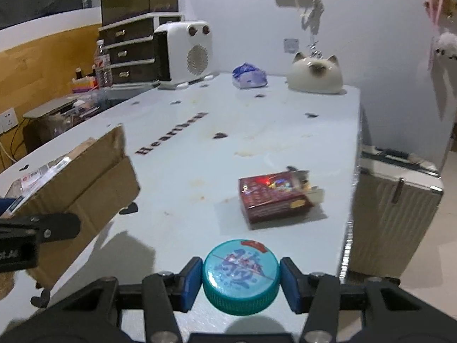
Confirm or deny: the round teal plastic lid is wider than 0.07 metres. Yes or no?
No
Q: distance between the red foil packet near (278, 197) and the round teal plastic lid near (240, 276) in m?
0.175 metres
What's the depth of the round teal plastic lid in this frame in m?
0.121 metres
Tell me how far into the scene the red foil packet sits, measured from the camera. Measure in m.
0.287 metres
